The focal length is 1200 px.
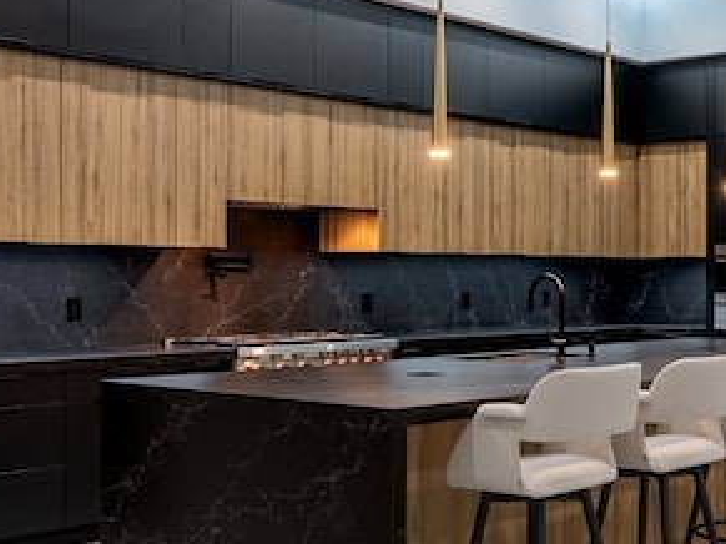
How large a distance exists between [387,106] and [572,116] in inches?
72.0

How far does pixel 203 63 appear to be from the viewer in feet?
20.8

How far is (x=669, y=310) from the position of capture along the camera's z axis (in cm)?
927

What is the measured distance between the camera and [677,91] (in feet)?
28.8

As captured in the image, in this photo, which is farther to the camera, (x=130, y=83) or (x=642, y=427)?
(x=130, y=83)

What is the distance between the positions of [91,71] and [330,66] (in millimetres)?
1492

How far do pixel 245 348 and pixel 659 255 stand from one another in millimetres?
3925

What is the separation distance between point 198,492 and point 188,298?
9.19 feet

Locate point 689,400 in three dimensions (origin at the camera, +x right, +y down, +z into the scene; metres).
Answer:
(1.10, 0.43, 3.97)

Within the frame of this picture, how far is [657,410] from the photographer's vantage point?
393 centimetres

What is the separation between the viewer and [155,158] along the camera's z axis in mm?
6185

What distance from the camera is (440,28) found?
14.7 ft

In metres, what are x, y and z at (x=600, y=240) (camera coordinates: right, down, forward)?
(1.76, -0.23, 8.81)

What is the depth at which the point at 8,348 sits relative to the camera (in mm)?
6013

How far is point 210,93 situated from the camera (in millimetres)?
6419

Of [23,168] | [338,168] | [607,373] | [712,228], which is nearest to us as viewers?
[607,373]

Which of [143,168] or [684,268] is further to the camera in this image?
[684,268]

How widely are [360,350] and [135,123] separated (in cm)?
174

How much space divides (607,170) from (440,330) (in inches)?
122

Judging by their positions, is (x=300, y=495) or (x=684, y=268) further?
(x=684, y=268)

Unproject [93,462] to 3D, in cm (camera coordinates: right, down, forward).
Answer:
(-121, 87, 570)

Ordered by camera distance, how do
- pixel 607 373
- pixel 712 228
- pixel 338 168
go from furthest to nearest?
pixel 712 228
pixel 338 168
pixel 607 373

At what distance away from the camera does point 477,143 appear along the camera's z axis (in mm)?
7924
